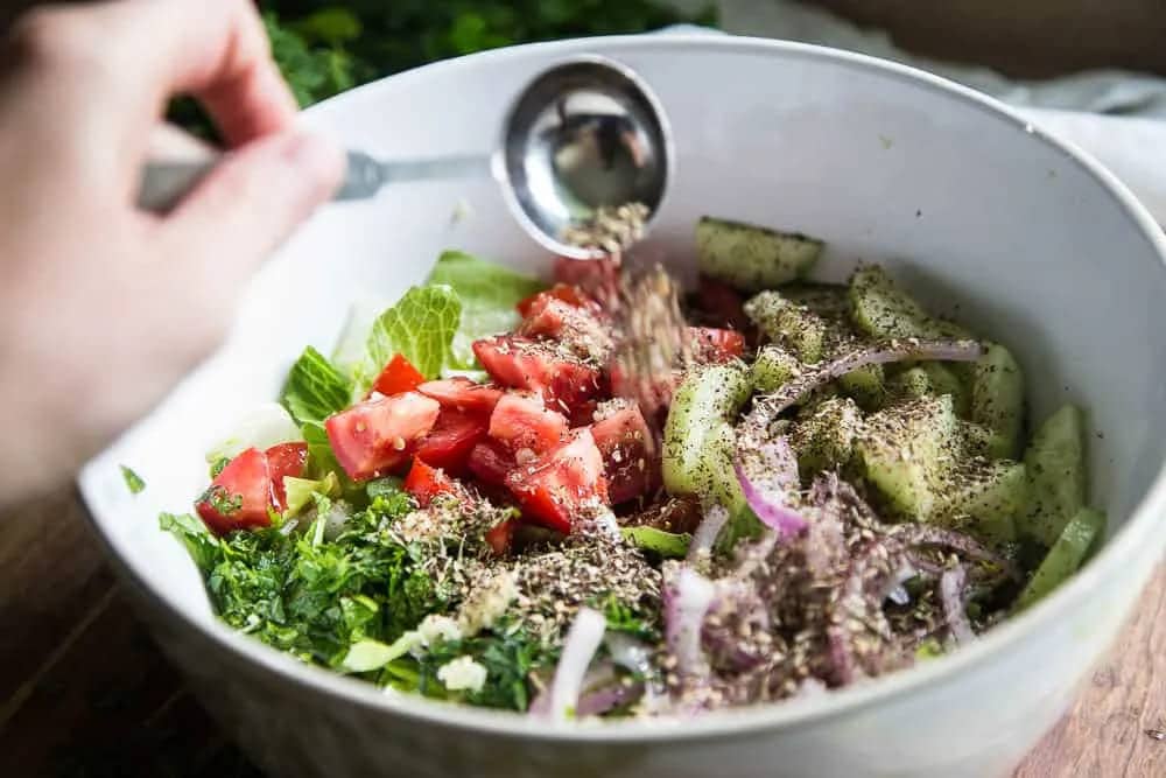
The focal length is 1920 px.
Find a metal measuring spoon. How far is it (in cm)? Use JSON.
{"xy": [531, 162], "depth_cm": 39.5}
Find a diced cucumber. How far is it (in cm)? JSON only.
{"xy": [1055, 475], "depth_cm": 37.9}
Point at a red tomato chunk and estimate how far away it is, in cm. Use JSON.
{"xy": [380, 433], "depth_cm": 39.7}
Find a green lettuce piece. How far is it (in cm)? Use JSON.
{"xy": [482, 298], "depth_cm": 44.9}
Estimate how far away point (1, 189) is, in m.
0.293
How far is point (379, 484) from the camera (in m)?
0.398
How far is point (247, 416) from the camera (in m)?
0.411
